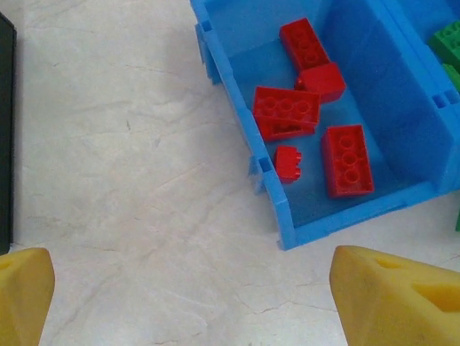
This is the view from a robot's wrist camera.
Operator: For an observer opposite the camera and looking at it, does the small red lego @ <286, 156> appear to the left of the green lego @ <454, 44>?
a. yes
b. no
Robot: b
Operator: Which piece, right or left, would the small red lego @ <286, 156> land in if the picture were sliced top to bottom at a point between the green lego @ <454, 44> and the small red lego @ <286, 156>?
a. left
b. right
Robot: a
